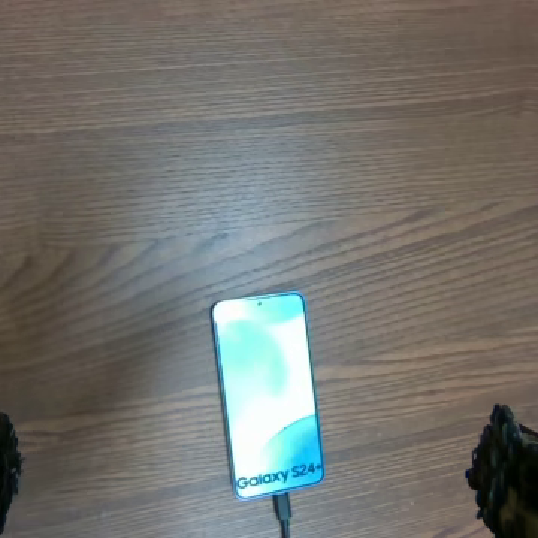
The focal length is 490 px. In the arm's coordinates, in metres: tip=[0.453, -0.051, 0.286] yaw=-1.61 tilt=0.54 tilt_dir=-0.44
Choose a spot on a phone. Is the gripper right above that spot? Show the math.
Phone: pixel (272, 423)
Where the gripper would land: (167, 327)
Error right in the picture ≈ 0.083 m
Error up in the picture ≈ -0.078 m
Picture right, in the arm's axes = (cos(yaw), sin(yaw)) = (cos(-1.61), sin(-1.61)) = (-0.039, -0.999)
Picture up, in the arm's axes = (-sin(yaw), cos(yaw)) = (0.999, -0.039)
Move = error right * picture right + error up * picture up = 0.083 * (-0.039, -0.999) + (-0.078) * (0.999, -0.039) = (-0.081, -0.080) m
New position = tip + move = (0.453, -0.051) + (-0.081, -0.080) = (0.372, -0.131) m
Distance to move = sqrt((-0.081)^2 + (-0.080)^2) = 0.114 m
Lined up (within 0.02 m)? 0.114 >= 0.02, so no
